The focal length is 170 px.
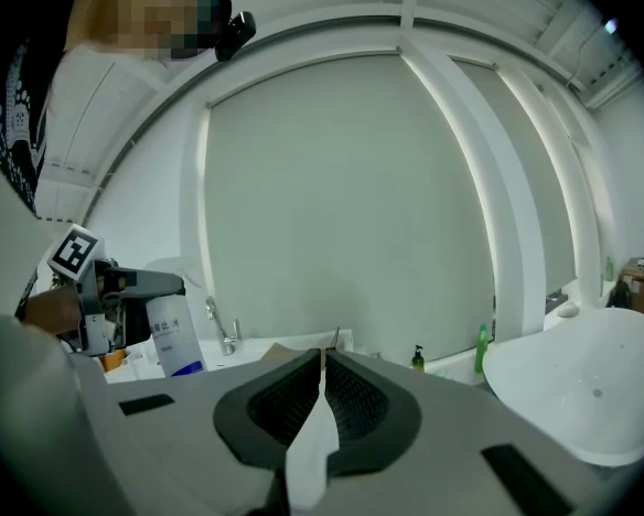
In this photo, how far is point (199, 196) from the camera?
2.898 ft

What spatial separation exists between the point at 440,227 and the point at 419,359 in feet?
2.134

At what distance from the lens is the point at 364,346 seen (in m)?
0.741

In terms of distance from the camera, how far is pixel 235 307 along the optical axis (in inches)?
33.60

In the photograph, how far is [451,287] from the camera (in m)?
0.679

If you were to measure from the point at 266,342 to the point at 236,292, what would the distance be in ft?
1.242

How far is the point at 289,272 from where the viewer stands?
79.9 cm

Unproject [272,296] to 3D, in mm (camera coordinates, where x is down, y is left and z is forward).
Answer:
(192, 249, 814)

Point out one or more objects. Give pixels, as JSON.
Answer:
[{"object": "thin white sheet", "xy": [309, 452]}]

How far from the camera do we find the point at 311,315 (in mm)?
783

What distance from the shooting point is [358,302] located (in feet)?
2.453

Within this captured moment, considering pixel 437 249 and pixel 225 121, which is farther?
pixel 225 121

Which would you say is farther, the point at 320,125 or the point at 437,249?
the point at 320,125

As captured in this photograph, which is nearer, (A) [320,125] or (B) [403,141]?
(B) [403,141]

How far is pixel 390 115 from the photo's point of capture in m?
0.718

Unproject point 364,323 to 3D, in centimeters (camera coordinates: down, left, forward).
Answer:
(31.2, -20.1, 74.4)

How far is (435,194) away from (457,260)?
34.1cm

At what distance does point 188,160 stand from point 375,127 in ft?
3.665
